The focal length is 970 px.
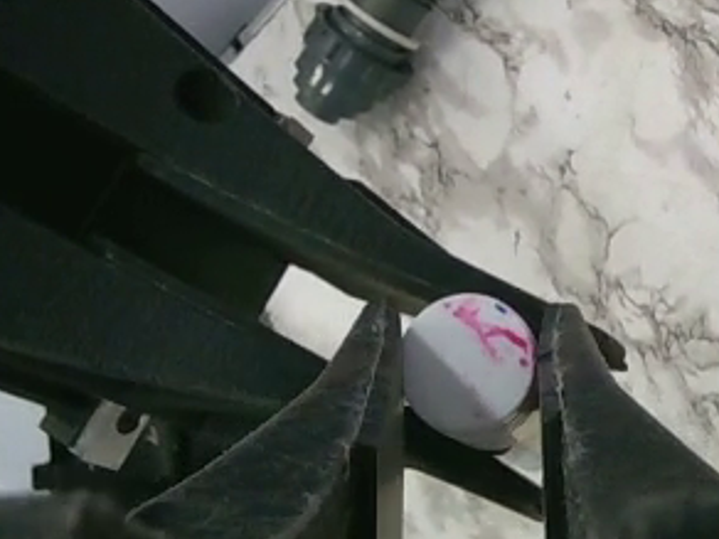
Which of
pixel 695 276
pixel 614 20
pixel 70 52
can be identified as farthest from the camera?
pixel 614 20

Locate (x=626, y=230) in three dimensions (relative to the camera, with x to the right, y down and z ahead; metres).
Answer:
(0.138, -0.020, 0.484)

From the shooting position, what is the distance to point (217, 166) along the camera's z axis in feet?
0.501

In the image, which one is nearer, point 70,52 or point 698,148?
point 70,52

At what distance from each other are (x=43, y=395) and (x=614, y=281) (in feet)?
1.157

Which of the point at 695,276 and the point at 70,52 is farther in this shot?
the point at 695,276

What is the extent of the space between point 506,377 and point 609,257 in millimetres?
374

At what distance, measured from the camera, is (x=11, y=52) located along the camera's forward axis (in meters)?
0.142

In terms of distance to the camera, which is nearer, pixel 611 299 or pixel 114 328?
pixel 114 328

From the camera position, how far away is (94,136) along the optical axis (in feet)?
0.498

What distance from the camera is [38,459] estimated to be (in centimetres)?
49.6

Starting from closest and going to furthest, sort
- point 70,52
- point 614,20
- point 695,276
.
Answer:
point 70,52, point 695,276, point 614,20

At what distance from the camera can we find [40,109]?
0.154 m

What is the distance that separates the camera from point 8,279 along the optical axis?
5.68 inches

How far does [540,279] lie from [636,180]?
0.244 feet

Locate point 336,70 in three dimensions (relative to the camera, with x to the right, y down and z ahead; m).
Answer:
(-0.012, -0.115, 0.560)

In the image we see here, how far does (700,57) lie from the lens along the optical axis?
1.541 feet

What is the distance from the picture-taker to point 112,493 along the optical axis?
0.503m

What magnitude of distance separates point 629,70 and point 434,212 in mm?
142

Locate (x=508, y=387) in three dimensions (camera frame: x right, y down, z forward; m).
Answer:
(0.020, 0.016, 0.131)

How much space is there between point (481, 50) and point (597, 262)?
0.502 ft

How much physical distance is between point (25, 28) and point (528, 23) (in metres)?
0.439

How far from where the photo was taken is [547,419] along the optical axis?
0.098 m
